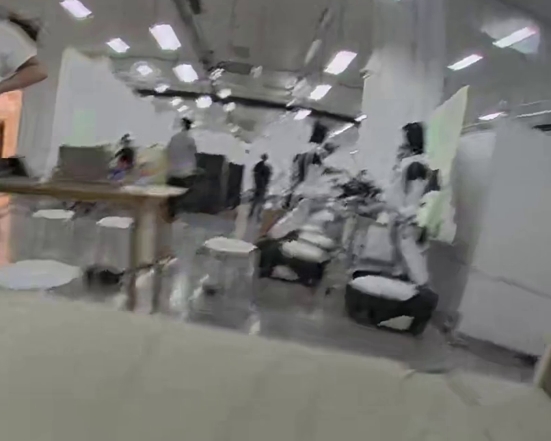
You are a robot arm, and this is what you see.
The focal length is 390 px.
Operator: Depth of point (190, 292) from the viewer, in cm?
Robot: 281.1 cm.
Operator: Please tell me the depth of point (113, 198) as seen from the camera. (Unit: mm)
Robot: 1621 mm.
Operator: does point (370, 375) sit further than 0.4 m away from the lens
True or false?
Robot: True.
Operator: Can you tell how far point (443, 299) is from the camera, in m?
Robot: 3.288 m.
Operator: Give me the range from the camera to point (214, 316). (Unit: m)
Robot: 2.401 m.
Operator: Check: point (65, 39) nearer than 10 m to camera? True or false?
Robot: True.
